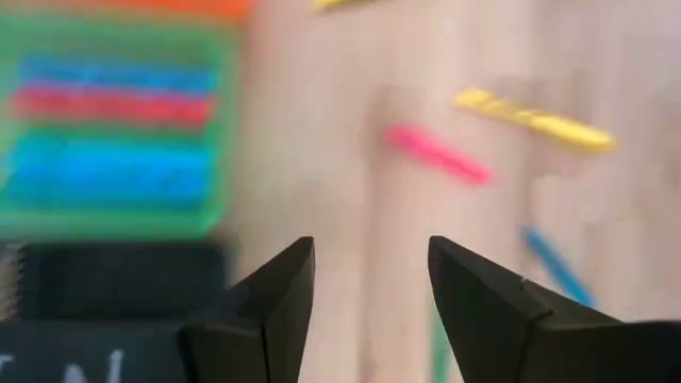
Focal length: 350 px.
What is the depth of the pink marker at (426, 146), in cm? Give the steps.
Real size ~ 8.7 cm
Opposite edges: (390, 127), (487, 180)
Size in the image = sqrt((487 - 390)**2 + (180 - 127)**2) = 111 px
Depth = focal length * real size / size in the image = 350 * 8.7 / 111 = 27.4 cm
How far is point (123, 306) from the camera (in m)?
0.230
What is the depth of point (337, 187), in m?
0.253
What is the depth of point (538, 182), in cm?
27.6
